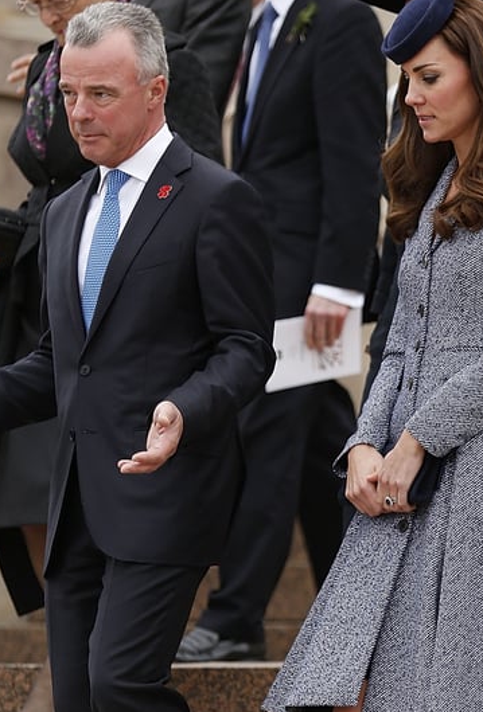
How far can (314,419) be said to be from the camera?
14123 millimetres

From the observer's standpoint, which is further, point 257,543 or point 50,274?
point 257,543

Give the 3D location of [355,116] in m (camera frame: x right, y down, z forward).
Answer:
(0.30, -0.64, 13.65)

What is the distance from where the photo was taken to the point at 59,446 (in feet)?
35.9

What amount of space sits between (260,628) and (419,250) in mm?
3083

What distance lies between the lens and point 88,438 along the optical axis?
1081 cm

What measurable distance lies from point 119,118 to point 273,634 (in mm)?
5405

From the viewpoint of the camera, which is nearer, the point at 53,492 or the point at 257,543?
the point at 53,492

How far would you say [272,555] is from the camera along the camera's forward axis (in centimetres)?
1353

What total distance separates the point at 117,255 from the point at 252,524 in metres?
2.78

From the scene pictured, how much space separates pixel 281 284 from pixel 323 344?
447mm

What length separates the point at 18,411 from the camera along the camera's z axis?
11.2 meters

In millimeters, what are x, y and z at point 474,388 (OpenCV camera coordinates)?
(463, 65, 10238)

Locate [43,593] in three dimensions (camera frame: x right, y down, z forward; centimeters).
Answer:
(-48, 57, 1240)

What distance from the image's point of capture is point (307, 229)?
1387 centimetres

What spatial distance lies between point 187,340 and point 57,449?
0.39 metres

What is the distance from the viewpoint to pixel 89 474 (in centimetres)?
1078

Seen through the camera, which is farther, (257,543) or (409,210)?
(257,543)

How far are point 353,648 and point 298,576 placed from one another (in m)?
6.49

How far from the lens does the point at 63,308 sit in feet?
36.1

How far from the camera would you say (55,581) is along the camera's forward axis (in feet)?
36.1
